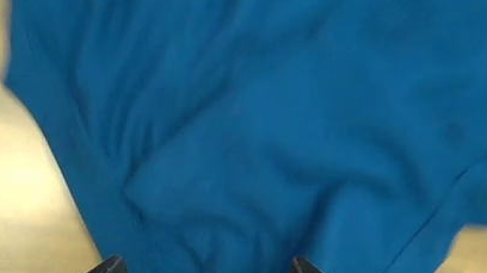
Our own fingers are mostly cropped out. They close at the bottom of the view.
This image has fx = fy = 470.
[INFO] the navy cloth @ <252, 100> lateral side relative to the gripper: right
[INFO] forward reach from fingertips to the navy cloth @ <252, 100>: 14 centimetres
